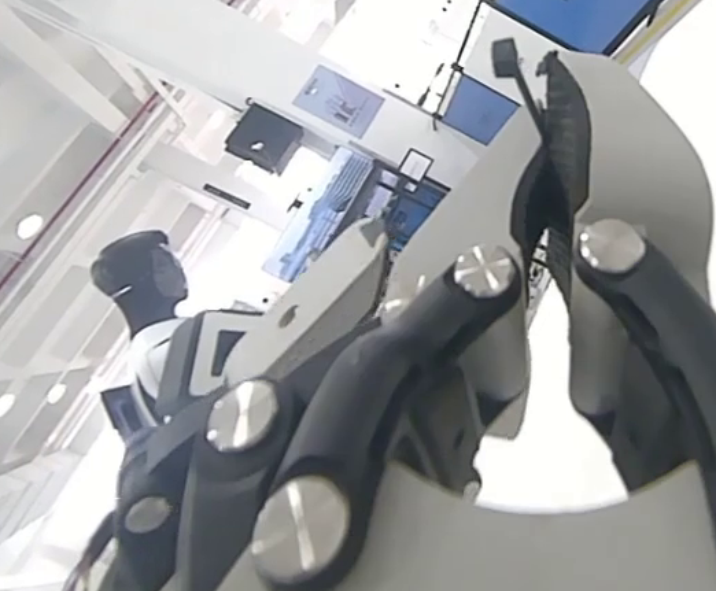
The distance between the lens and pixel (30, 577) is 7.646 meters.
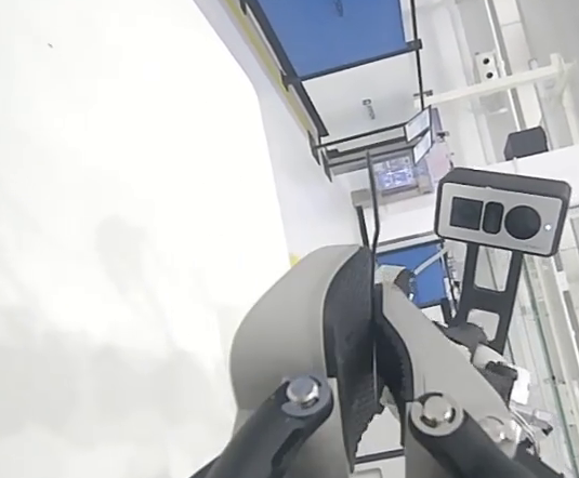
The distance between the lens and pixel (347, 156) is 4.602 meters.
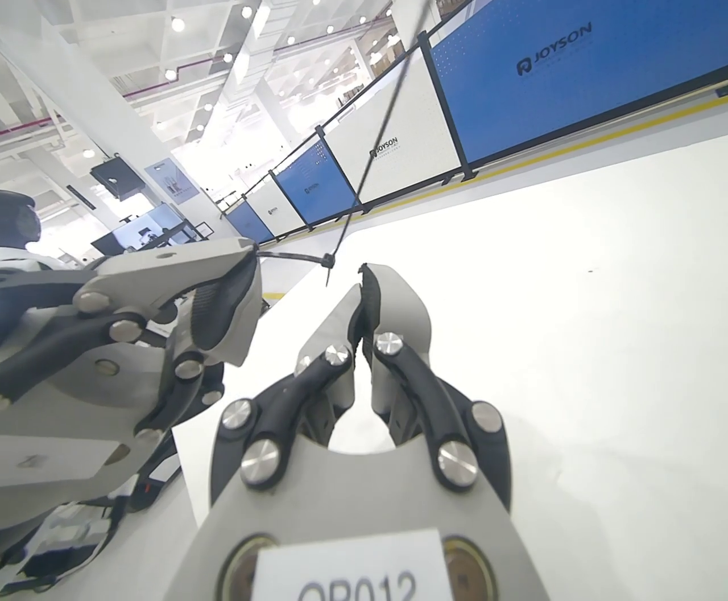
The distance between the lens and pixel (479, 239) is 0.364 meters.
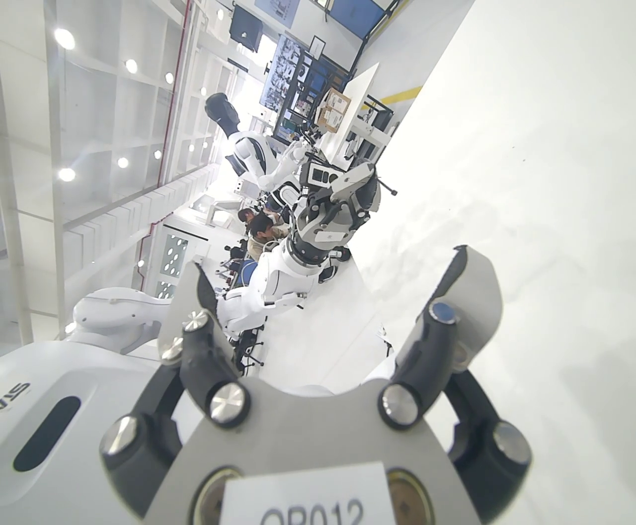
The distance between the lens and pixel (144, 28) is 3.556 meters.
